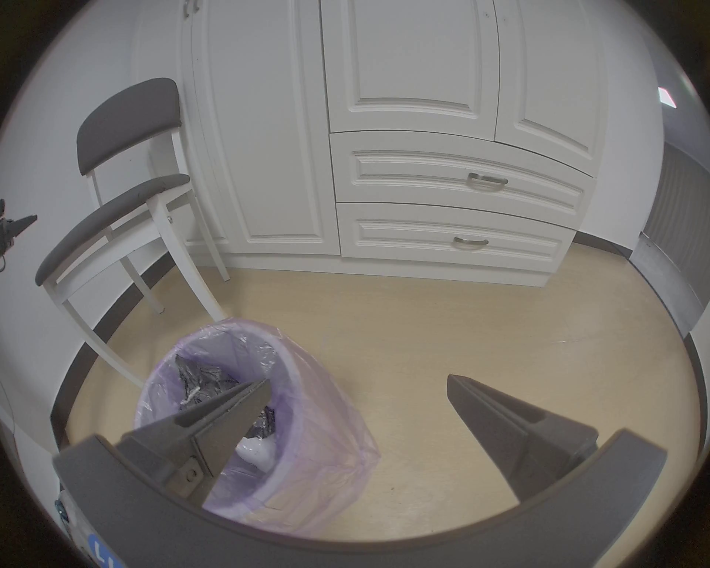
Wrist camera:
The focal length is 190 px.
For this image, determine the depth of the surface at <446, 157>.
Approx. 38.0 cm.

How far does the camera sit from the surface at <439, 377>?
Approx. 39.1 cm.

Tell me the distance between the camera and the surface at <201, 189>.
Approx. 51.5 cm.

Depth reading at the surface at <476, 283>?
Approx. 62.0 cm.

